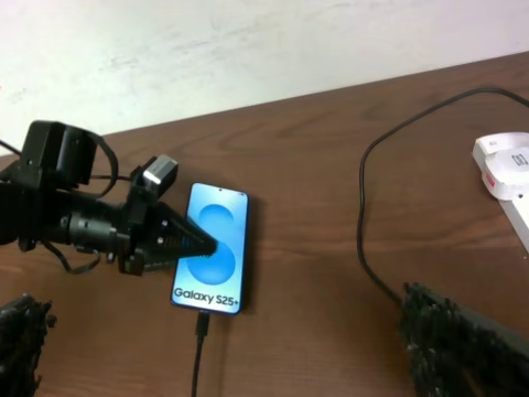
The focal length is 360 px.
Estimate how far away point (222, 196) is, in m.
0.432
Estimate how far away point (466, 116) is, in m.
0.487
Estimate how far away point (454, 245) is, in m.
0.376
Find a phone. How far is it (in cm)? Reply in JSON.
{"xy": [207, 287], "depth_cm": 38.2}
